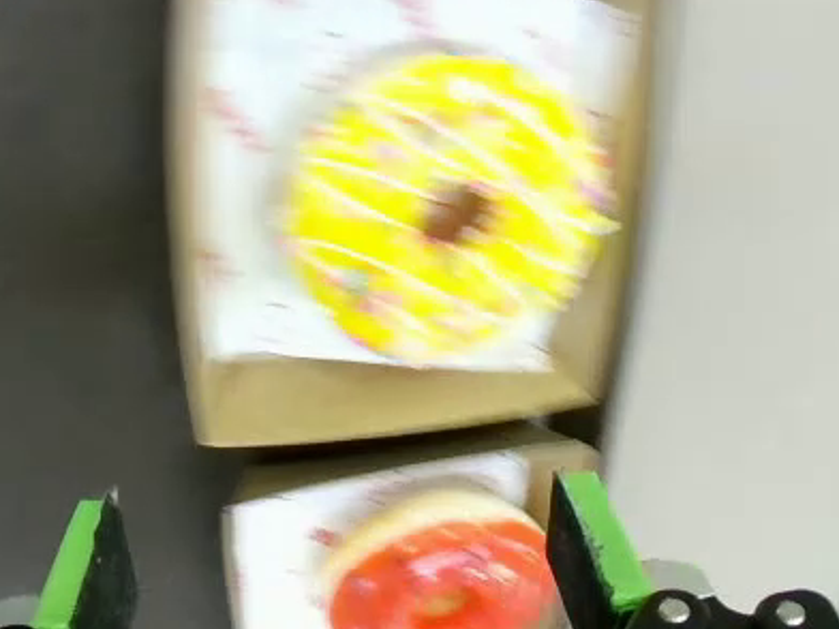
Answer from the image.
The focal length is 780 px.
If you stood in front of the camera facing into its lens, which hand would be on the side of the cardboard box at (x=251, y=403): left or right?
right

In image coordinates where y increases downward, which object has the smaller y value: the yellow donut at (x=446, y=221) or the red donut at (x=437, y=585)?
the yellow donut

